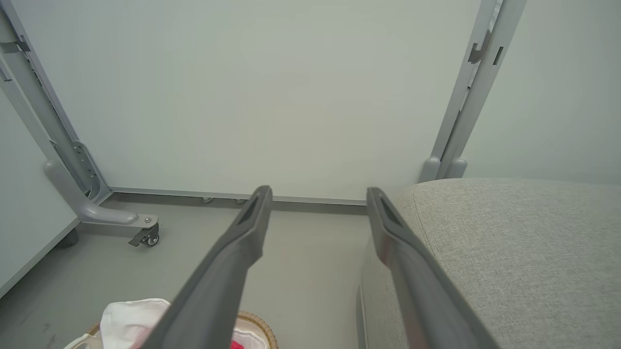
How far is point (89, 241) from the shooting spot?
0.67 m

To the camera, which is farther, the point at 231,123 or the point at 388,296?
the point at 231,123

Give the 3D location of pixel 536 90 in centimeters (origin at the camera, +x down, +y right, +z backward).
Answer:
(-18.7, 51.1, -51.4)

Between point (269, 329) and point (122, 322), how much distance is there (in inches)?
9.00

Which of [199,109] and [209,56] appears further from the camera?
[199,109]

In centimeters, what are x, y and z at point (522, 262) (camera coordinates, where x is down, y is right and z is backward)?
(8.7, 20.7, -22.4)

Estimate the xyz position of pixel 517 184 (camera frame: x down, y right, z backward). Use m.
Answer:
(0.016, 0.302, -0.336)

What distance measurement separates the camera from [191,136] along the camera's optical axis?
630 mm

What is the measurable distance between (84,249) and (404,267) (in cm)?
89.6

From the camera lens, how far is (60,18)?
47.5 cm

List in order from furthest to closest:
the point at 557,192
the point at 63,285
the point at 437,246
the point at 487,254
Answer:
the point at 63,285 → the point at 557,192 → the point at 437,246 → the point at 487,254

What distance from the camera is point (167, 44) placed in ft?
1.66

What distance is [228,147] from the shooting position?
641 millimetres

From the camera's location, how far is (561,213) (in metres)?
0.27

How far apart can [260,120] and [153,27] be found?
0.959 feet

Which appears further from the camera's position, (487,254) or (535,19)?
(535,19)

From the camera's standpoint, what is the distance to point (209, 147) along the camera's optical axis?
2.118 feet

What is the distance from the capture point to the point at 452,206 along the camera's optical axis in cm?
30.7

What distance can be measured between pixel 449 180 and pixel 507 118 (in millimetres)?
342

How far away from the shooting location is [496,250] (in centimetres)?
24.1

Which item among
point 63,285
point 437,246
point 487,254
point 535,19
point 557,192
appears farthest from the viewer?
point 63,285

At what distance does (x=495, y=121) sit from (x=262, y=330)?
0.67 m

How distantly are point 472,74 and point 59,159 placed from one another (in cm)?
100.0
